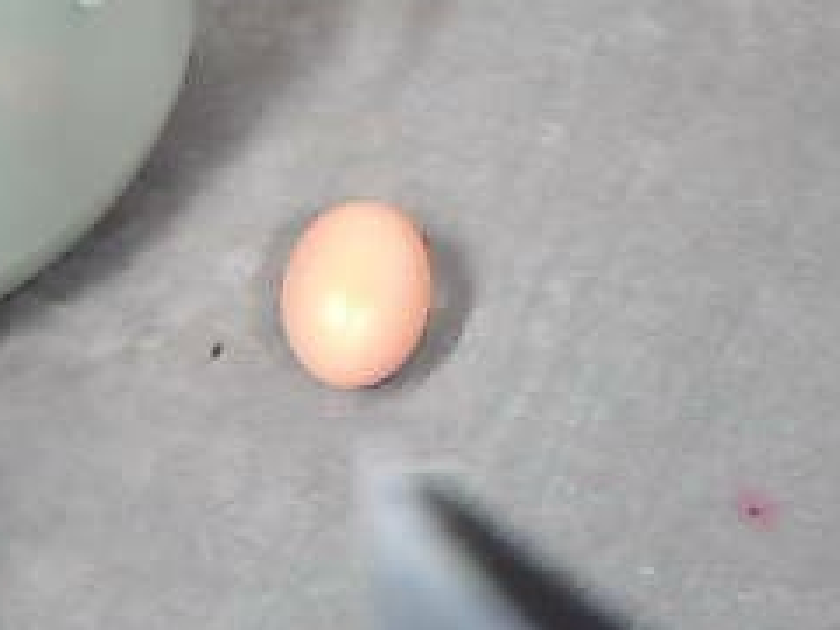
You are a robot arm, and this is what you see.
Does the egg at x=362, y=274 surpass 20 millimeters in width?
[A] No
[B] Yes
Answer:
[B] Yes
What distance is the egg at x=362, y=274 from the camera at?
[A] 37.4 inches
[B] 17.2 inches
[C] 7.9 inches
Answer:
[B] 17.2 inches
